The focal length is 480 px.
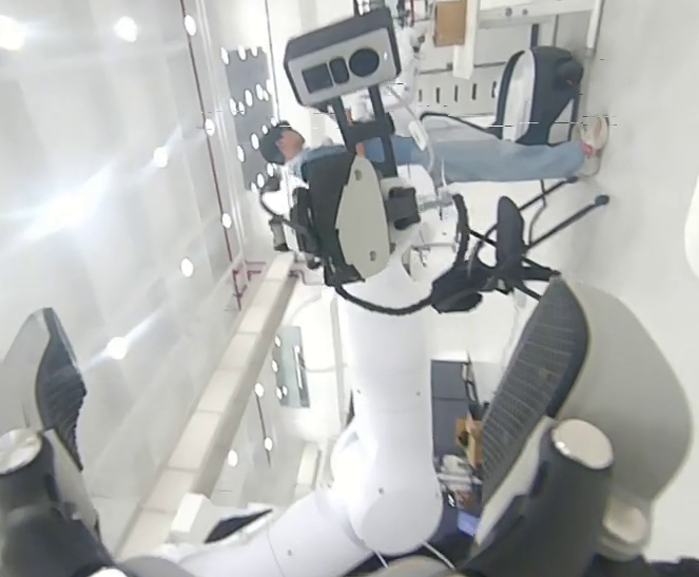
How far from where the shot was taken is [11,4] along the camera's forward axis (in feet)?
12.000

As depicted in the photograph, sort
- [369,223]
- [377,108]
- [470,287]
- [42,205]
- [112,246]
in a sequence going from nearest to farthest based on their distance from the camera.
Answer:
[369,223] → [377,108] → [470,287] → [42,205] → [112,246]

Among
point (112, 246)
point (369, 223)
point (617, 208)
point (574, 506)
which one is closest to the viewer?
point (574, 506)

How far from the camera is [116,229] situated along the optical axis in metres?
4.716

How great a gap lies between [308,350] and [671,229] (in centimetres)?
484.3

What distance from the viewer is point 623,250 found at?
225.1cm

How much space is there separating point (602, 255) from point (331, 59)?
2.517 meters

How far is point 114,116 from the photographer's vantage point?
15.287 feet

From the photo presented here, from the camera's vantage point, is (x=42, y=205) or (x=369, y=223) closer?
(x=369, y=223)

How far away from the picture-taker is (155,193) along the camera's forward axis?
5234 mm

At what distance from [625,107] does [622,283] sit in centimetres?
76.9

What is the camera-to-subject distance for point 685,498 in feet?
5.931

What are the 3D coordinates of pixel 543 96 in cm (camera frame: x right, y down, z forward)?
(100.2, -102.5, 263.6)

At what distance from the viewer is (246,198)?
692.0 centimetres

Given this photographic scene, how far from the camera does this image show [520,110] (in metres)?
2.746

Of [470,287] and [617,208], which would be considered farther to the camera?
[470,287]

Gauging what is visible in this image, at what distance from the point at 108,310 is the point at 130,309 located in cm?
30.2

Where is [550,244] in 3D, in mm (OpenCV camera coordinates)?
(1270, -293, 3247)

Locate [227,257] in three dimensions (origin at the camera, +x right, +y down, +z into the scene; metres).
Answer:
(-1.839, -0.453, 6.715)

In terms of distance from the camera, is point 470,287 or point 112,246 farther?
point 112,246

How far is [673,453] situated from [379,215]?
0.546ft

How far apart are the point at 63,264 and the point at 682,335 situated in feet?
14.972

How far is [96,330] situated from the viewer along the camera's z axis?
14.832 ft
